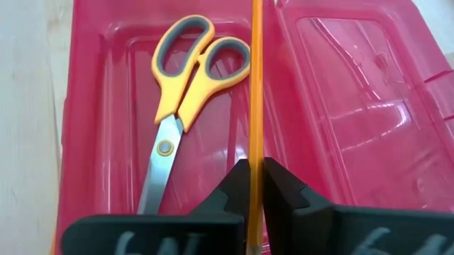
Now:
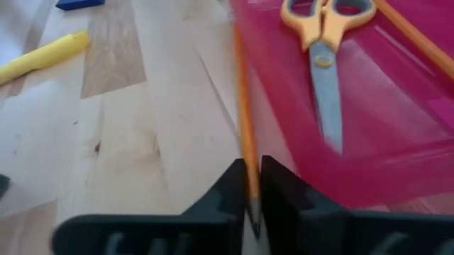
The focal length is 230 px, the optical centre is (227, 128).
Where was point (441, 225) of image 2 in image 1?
on the gripper
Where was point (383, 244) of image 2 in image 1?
on the gripper
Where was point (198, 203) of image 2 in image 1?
on the gripper
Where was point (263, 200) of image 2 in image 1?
on the gripper
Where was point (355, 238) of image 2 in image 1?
on the gripper
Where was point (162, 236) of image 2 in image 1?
on the gripper
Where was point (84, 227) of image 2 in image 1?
on the gripper
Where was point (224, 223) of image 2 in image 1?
on the gripper
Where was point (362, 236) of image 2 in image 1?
on the gripper
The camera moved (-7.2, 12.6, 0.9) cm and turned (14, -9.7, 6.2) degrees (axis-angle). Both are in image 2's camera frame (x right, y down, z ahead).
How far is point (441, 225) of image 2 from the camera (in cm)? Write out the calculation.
Match in image 1: it moves with the camera, so can't triangulate
Depth ≈ 3.4 cm
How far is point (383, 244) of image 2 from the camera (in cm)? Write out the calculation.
Match in image 1: it moves with the camera, so can't triangulate
Depth ≈ 3.5 cm
